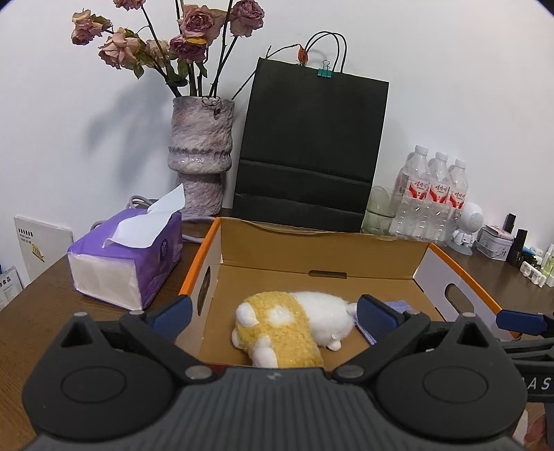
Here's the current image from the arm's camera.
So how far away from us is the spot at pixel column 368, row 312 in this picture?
124 mm.
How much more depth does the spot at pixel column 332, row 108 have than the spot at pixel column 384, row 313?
317 mm.
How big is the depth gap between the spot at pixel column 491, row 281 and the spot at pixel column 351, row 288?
70 mm.
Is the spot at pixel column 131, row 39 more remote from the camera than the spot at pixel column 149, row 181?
Nope.
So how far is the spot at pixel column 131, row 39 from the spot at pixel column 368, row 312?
478 mm.
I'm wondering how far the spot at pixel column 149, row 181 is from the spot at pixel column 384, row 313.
638 mm.
